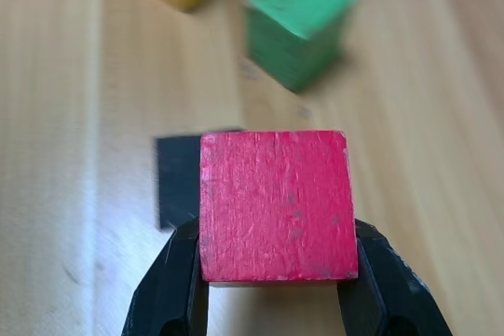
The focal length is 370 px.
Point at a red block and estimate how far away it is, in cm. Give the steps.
Pixel: (277, 203)
Edges: (199, 208), (353, 204)
Apparent span = sqrt((353 - 199)^2 + (208 - 204)^2) = 154 px
Real span: about 4.1 cm
Depth = focal length * real span / apparent span = 370 * 4.1 / 154 = 9.9 cm
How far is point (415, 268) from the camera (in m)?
0.167
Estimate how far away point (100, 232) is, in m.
0.177
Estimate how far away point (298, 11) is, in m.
0.172
